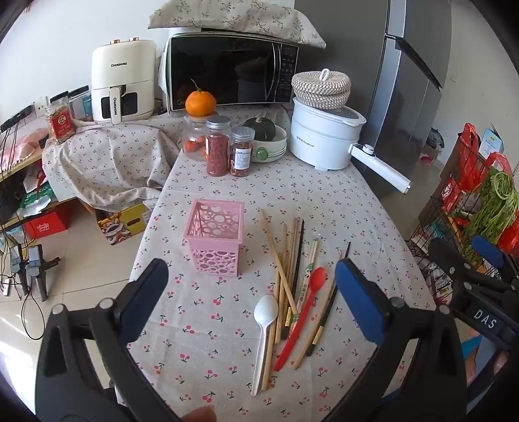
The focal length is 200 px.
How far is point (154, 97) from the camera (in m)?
0.586
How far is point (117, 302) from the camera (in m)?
0.064
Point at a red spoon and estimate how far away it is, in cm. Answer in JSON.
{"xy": [318, 277], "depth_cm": 31.0}
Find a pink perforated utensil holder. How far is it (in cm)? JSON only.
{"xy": [219, 248], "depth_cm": 25.7}
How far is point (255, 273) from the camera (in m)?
0.319
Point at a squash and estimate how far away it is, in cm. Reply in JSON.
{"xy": [200, 103], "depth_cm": 45.4}
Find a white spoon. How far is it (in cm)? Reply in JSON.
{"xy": [265, 311], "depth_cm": 25.6}
